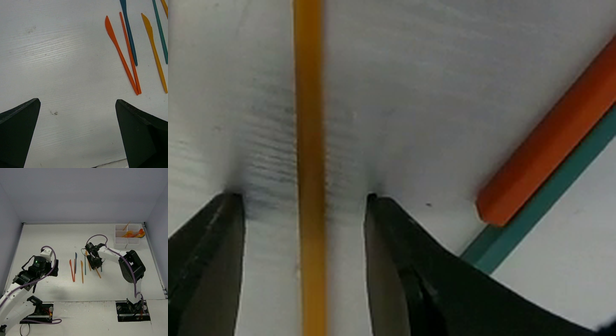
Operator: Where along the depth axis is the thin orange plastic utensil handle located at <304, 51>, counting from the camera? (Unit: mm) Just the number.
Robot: 121
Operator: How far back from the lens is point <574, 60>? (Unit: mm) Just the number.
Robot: 131
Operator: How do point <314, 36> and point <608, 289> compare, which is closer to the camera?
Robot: point <314, 36>
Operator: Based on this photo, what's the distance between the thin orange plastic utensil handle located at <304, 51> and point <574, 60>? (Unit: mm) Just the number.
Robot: 52
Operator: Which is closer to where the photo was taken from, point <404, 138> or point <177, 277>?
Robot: point <177, 277>
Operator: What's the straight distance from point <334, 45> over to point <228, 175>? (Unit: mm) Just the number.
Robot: 39
